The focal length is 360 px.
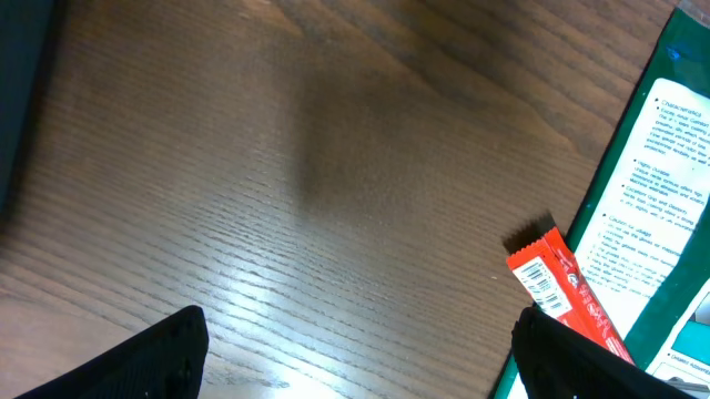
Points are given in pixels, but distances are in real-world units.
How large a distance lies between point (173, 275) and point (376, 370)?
12.6 cm

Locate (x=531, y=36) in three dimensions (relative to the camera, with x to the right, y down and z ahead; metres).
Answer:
(0.093, -0.088, 0.191)

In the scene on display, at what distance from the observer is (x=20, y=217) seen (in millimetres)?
187

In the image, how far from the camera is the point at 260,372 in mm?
204

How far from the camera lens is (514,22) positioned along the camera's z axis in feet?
0.624

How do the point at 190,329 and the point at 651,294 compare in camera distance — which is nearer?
the point at 190,329

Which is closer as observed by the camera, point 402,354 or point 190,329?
point 190,329

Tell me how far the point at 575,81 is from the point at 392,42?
10.3 centimetres

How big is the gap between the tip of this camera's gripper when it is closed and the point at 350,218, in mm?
104

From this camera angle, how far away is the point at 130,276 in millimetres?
194

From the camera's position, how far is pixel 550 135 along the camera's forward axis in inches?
7.79

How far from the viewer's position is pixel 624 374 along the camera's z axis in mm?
60

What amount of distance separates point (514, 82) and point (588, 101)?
4.4 cm

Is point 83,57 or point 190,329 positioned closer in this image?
point 190,329

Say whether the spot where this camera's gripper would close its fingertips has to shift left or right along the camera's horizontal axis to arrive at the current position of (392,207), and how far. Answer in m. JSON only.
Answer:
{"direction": "right", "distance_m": 0.019}

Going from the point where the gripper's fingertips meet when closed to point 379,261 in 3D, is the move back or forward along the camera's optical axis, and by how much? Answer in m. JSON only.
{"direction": "forward", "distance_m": 0.105}

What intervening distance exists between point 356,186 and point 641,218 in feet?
0.510

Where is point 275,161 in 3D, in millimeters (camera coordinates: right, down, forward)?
(-44, -21, 191)

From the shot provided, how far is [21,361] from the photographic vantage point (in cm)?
19.6

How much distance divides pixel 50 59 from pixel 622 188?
0.306 metres

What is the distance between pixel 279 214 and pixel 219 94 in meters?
0.069

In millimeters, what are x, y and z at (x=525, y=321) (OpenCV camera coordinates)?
(41, 30, 89)

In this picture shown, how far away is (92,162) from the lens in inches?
7.33

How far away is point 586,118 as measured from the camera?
0.649ft

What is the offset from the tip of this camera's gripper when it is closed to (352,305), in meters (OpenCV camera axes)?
(-0.003, 0.025, 0.107)
